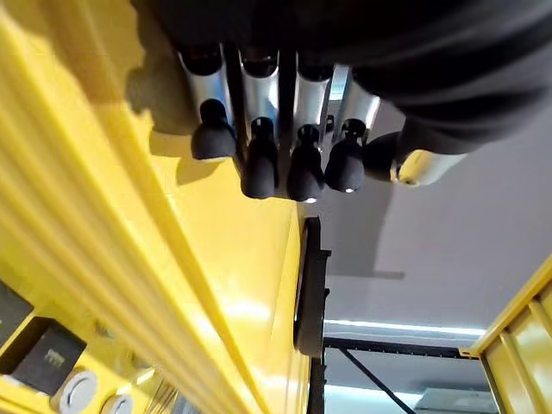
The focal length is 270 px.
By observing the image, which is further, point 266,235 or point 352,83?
point 266,235

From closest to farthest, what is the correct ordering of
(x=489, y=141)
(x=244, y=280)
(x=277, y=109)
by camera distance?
1. (x=489, y=141)
2. (x=277, y=109)
3. (x=244, y=280)

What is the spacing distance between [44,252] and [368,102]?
0.370 ft

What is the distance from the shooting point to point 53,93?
61 millimetres

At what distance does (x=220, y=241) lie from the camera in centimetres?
12.2

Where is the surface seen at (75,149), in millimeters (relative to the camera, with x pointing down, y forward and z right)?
(-17, 66, -50)

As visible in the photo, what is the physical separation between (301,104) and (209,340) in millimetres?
107

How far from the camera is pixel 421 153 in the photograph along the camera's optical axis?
7.7 cm

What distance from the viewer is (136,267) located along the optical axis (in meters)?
0.09

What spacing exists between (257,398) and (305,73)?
19.7cm

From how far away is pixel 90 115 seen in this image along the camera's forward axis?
0.225 feet

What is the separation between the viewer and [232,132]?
0.281 feet

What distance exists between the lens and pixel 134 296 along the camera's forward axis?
0.10m

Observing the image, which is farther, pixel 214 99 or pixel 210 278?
pixel 210 278

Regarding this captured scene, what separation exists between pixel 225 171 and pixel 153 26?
6.0 cm

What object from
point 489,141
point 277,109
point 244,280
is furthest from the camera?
point 244,280

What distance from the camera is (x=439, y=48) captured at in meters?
0.05

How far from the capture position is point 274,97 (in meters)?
0.09

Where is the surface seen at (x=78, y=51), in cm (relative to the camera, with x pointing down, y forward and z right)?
(-4.0, 6.4, -4.8)

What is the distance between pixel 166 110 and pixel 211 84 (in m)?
0.02

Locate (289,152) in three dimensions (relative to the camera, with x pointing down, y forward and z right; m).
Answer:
(-0.028, 0.108, 0.003)

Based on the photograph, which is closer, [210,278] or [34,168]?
[34,168]

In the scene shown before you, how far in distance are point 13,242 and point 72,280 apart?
20 millimetres
